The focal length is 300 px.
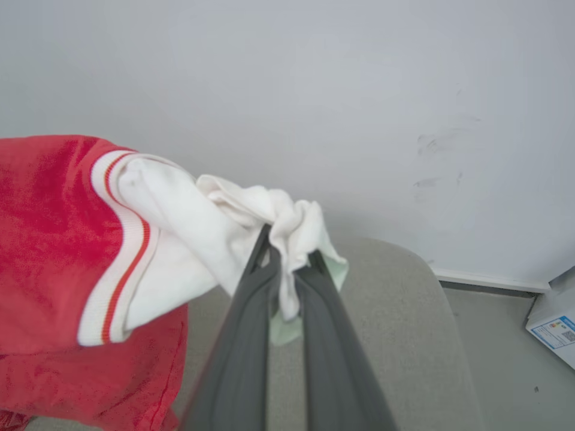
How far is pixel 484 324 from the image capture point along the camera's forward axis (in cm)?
81.6

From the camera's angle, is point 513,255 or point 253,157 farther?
point 513,255

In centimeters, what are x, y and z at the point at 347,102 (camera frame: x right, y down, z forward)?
(9.6, -18.2, 46.7)

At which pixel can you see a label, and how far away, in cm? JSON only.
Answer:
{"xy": [560, 332], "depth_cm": 73.0}

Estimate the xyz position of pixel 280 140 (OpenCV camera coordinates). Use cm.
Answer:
(-1.4, -13.5, 52.4)

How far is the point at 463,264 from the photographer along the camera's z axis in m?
0.783

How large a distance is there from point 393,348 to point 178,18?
52.4 centimetres

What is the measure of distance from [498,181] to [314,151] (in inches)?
14.40

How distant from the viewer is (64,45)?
0.417 metres

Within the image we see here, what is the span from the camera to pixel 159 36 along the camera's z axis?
40.6cm

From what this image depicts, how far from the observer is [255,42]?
1.341ft

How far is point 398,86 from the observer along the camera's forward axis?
44.6cm

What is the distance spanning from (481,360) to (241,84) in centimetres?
86.9

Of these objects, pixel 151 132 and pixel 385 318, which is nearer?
pixel 385 318

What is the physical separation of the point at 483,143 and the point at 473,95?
0.100 meters

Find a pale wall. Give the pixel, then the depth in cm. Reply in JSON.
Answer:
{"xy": [319, 89], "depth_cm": 45.5}

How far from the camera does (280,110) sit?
1.583ft

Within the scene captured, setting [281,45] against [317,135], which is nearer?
[281,45]

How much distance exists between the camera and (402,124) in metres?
0.491
